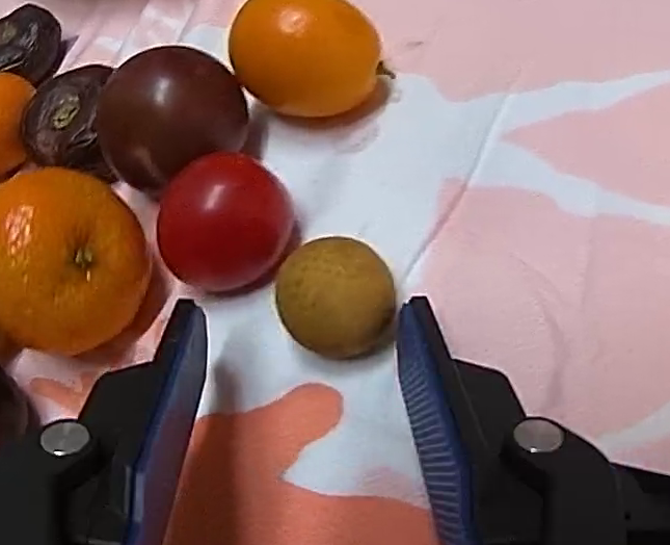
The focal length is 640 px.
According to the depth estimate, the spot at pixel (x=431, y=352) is 104 mm from the camera.
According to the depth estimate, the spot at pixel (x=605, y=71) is 148 mm from the camera.
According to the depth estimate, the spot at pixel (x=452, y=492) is 82 mm from the camera.
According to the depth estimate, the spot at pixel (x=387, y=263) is 142 mm from the camera.
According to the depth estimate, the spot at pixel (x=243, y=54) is 154 mm from the camera.
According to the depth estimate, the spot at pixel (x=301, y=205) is 157 mm from the camera.
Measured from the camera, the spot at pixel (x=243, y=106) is 156 mm away.
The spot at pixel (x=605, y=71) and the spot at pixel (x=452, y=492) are 117 mm apart.
